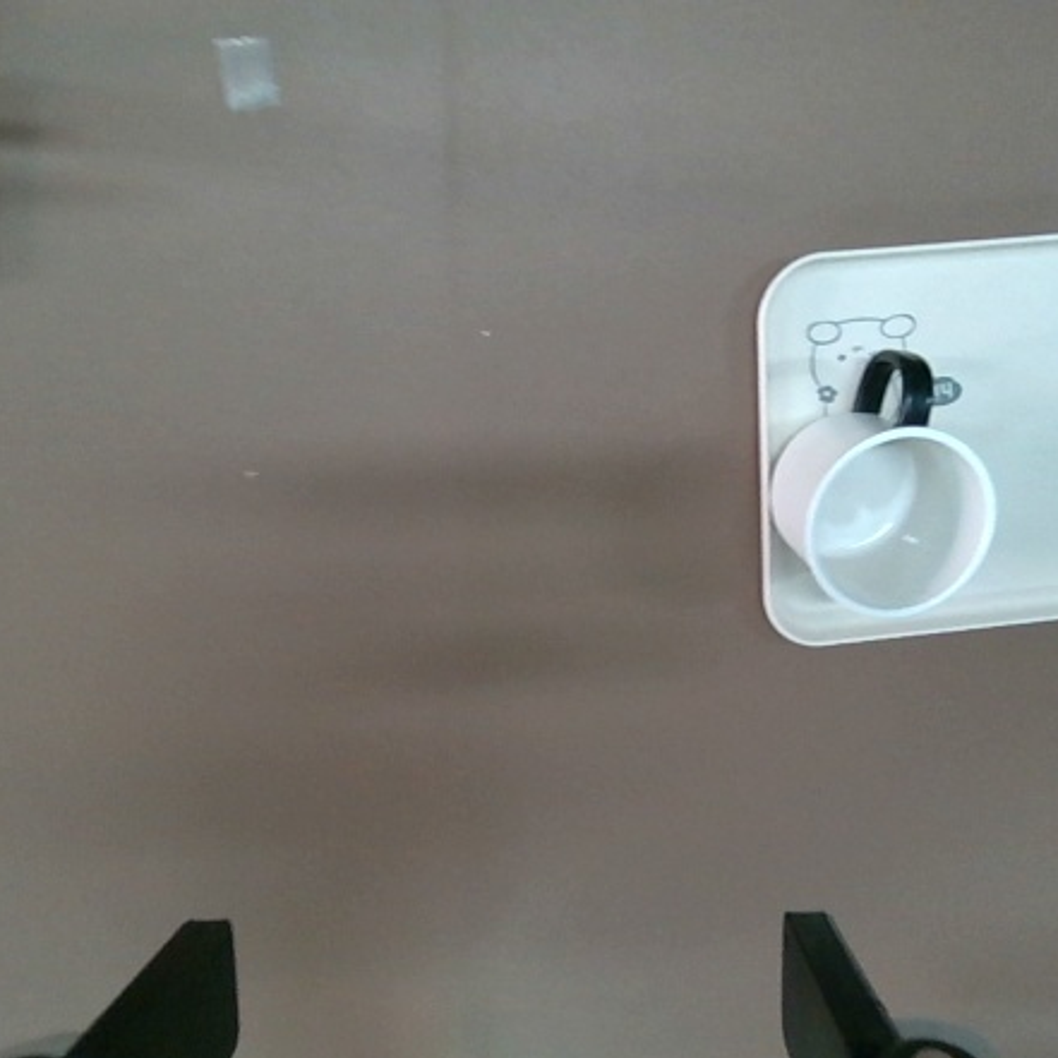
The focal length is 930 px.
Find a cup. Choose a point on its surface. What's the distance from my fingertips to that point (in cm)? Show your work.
Where the fingertips would meet: pixel (515, 938), depth ≈ 16.4 cm
Cup: pixel (884, 502), depth ≈ 51.5 cm
Ahead = object depth − fingertip depth = 51.5 − 16.4 = 35.1 cm
Right of the fingertips ≈ 18.3 cm
Down from the fingertips ≈ -10.9 cm
Distance = √(ahead² + right² + down²) = √(35.1² + 18.3² + (-10.9)²) = 41.1 cm
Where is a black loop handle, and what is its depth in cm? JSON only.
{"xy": [884, 365], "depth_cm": 47.3}
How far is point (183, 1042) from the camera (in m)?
0.13
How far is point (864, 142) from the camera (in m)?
0.46
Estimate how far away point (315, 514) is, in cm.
49.7
